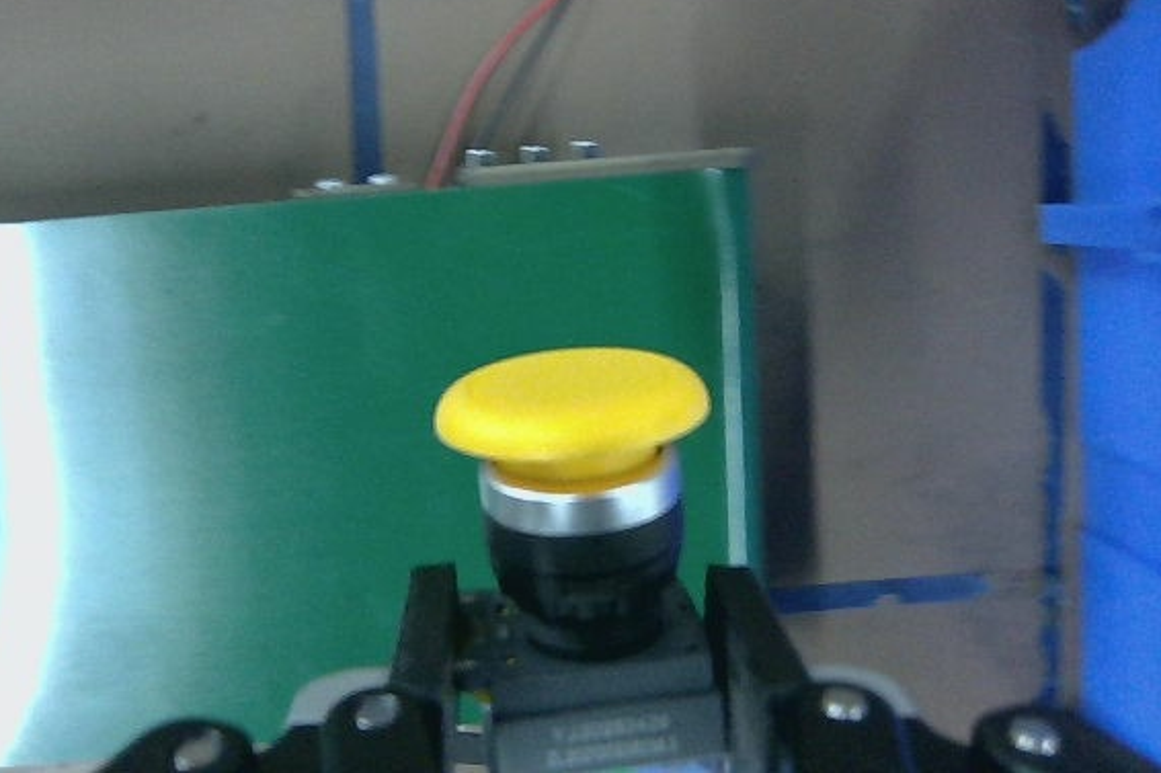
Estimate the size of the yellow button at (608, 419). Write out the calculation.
Actual size ≈ 4.3 cm
Edges: (435, 419), (704, 419)
Size in pixels = 704 − 435 = 269 px
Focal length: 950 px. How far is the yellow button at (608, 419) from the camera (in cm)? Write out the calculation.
Distance from the camera = focal length × actual size / size in pixels = 950 × 4.3 / 269 = 15.2 cm
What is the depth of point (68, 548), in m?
0.264
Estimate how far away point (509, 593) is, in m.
0.147
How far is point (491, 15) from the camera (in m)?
0.323
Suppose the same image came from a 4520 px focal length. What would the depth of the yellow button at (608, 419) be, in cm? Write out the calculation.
Distance from the camera = focal length × actual size / size in pixels = 4520 × 4.3 / 269 = 72.3 cm
